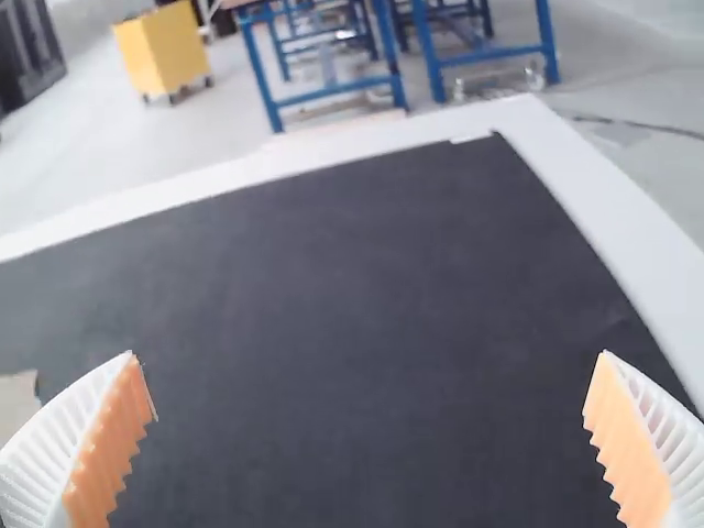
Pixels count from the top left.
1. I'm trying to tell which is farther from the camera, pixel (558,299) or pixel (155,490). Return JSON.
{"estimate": "pixel (558,299)"}
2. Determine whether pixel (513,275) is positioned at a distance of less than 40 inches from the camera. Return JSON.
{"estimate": true}
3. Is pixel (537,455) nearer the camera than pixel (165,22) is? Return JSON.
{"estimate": true}
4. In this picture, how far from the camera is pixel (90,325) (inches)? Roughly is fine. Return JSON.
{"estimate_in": 28}
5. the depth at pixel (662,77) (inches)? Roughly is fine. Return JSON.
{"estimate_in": 113}
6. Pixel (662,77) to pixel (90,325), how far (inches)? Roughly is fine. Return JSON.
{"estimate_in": 128}
